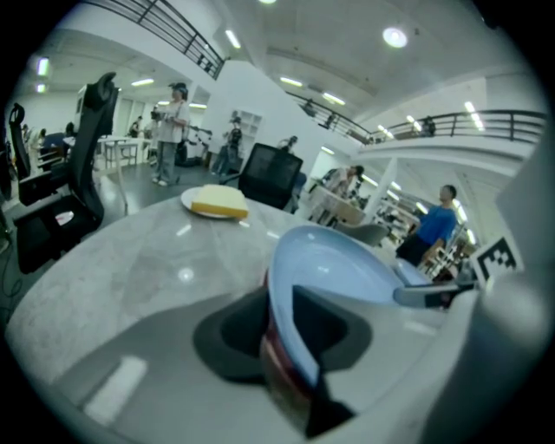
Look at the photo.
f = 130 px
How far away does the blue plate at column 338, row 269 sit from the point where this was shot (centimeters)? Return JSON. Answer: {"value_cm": 15.9}
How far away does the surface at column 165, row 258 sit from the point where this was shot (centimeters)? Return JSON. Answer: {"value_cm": 13.4}
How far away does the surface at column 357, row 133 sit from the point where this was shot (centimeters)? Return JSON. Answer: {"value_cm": 426.3}
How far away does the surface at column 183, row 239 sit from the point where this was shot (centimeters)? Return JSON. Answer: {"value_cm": 17.3}
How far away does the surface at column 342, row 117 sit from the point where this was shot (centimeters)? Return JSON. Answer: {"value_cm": 397.6}
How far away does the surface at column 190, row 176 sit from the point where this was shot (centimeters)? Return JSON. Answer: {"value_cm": 239.2}
